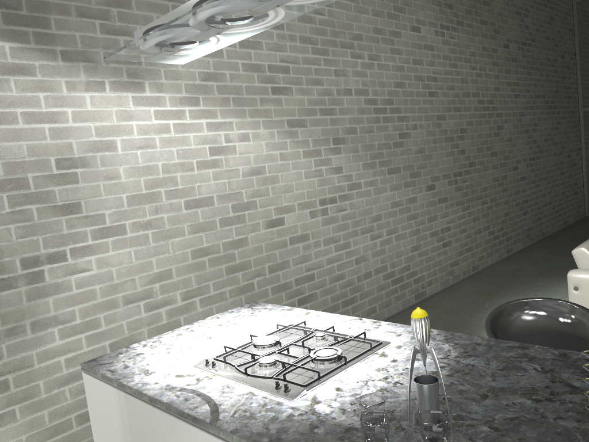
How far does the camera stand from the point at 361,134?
4897mm

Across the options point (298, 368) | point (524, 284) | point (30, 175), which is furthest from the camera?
point (524, 284)

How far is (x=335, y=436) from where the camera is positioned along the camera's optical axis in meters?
1.24

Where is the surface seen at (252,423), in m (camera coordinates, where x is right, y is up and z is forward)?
(-0.11, -0.54, 1.35)

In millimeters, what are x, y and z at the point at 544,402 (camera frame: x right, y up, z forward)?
(626, -453, 1278)

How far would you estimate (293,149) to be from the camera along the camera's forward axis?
4.25m

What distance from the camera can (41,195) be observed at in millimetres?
2845

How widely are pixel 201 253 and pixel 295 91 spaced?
1617 millimetres

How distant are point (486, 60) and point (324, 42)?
330cm

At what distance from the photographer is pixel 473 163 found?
6.53m

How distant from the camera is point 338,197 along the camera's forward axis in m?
4.65

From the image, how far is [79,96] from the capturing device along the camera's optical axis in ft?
9.84

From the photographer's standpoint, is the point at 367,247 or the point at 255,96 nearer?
the point at 255,96

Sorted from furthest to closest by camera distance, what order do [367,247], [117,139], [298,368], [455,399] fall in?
1. [367,247]
2. [117,139]
3. [298,368]
4. [455,399]

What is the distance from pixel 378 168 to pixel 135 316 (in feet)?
9.36

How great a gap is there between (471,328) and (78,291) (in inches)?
131

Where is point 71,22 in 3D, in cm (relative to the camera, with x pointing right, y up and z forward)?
(-130, 115, 297)

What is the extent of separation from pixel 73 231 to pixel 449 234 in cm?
442

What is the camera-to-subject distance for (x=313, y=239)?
4408mm

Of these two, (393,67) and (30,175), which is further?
(393,67)

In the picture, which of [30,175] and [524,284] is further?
[524,284]

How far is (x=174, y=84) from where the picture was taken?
345 centimetres

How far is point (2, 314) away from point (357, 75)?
11.7 feet
